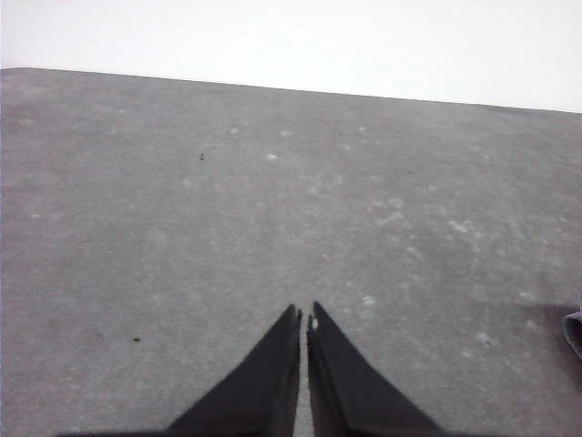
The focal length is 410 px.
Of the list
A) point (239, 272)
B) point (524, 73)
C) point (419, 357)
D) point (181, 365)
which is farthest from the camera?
point (524, 73)

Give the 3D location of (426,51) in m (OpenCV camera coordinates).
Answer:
(0.201, -0.269, 0.671)

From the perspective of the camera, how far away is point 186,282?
292mm

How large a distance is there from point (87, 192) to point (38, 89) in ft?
1.021

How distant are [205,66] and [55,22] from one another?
22.6 centimetres

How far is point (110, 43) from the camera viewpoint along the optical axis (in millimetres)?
645

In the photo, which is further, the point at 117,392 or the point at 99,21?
the point at 99,21

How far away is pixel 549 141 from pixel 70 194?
24.68 inches

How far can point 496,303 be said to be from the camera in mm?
306

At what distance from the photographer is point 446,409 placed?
22.9cm

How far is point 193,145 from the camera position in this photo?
0.482 m

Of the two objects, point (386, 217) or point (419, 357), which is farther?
point (386, 217)

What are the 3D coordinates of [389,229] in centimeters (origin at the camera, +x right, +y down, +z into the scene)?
(7.9, 1.1, 37.5)

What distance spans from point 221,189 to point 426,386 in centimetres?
25.6

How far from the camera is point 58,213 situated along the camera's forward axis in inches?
13.59

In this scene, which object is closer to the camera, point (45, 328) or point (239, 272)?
point (45, 328)

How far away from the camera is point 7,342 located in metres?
0.237

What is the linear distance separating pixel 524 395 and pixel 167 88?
23.78 inches

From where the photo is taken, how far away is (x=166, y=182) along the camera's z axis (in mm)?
404

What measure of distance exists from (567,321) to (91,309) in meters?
0.318

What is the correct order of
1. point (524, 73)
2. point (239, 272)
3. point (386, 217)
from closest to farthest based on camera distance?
point (239, 272), point (386, 217), point (524, 73)

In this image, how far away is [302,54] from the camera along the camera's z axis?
666 millimetres

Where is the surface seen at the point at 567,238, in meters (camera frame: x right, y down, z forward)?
(0.250, 0.019, 0.393)
